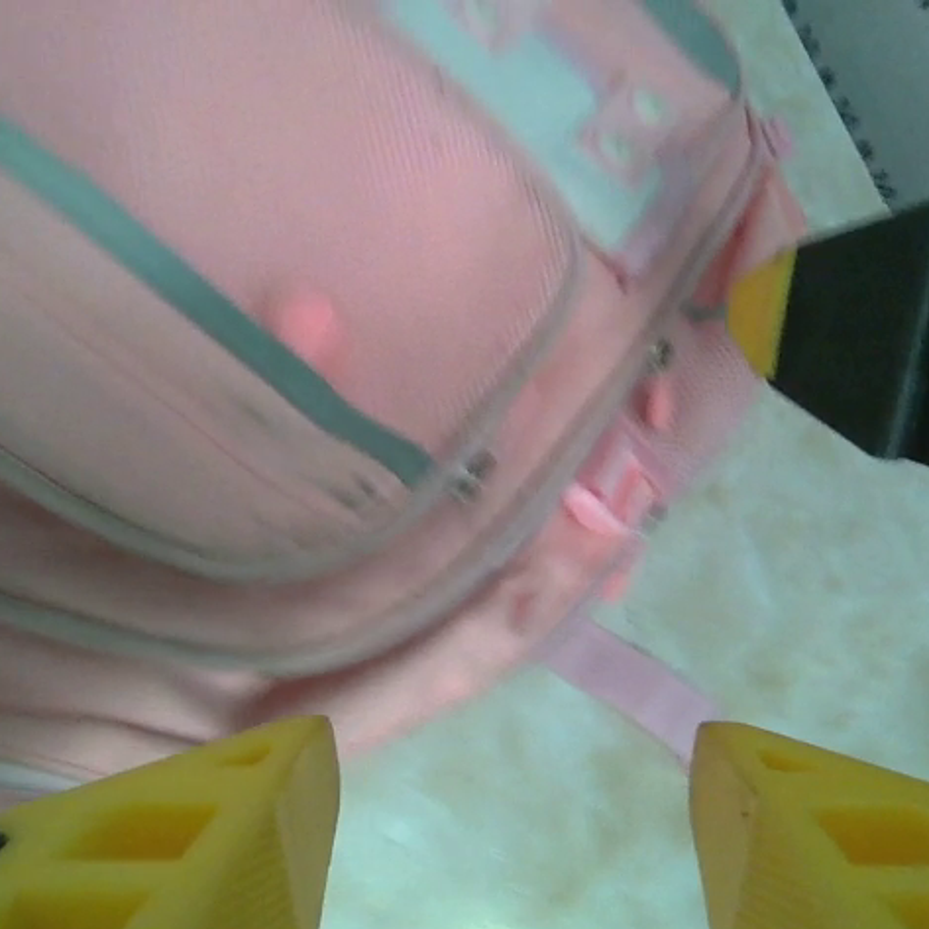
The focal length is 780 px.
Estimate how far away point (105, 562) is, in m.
0.154
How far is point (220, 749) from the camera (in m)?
0.082
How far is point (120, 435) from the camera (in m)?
0.157
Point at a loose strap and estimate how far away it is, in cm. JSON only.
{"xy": [649, 698], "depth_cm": 29.9}
